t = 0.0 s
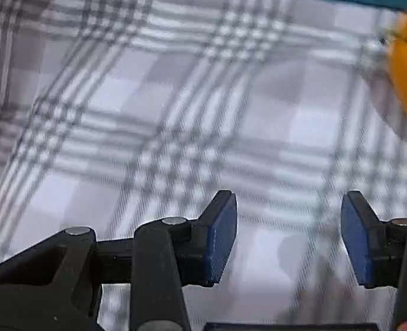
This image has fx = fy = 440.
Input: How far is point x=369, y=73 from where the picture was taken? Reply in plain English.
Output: Roughly 9.0 inches.
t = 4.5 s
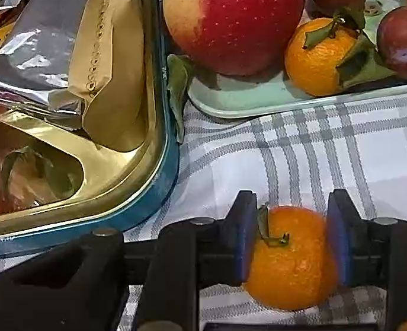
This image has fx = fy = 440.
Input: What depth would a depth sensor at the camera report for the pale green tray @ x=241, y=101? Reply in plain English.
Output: Depth: 8.9 inches.
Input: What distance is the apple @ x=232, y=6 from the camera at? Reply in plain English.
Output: It's 7.5 inches away.
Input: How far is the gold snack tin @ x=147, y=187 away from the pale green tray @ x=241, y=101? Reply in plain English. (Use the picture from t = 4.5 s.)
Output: approx 2.7 inches
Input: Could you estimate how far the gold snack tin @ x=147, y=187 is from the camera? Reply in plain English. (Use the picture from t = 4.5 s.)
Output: Maybe 7.7 inches.
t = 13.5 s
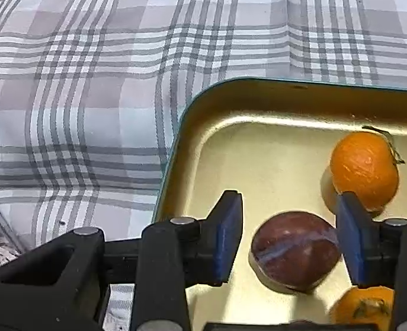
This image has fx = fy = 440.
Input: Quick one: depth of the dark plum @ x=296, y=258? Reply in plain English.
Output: The dark plum @ x=296, y=258 sits about 7.9 inches away.
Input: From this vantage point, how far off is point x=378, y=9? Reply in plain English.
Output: 11.5 inches from the camera.
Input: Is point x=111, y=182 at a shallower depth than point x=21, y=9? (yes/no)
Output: yes
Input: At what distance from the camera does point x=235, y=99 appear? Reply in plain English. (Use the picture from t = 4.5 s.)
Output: Its depth is about 9.0 inches.
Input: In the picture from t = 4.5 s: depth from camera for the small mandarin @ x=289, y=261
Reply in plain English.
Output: Depth: 6.2 inches.
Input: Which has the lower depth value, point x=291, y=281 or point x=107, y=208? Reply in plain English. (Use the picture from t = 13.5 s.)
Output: That's point x=291, y=281.
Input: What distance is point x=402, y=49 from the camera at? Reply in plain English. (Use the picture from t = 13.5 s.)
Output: Roughly 10.6 inches from the viewpoint.
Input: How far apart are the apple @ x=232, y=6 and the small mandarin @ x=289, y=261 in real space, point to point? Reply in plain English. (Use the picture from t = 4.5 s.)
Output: 4.5 inches or so.
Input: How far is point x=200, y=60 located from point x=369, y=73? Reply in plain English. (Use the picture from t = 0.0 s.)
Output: Roughly 3.9 inches in a straight line.
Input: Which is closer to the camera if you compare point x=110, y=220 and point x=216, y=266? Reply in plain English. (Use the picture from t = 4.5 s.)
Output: Going with point x=216, y=266.
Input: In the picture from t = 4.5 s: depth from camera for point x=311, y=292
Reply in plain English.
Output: I'd estimate 6.1 inches.
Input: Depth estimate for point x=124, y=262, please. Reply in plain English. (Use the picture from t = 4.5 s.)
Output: Roughly 3.9 inches.
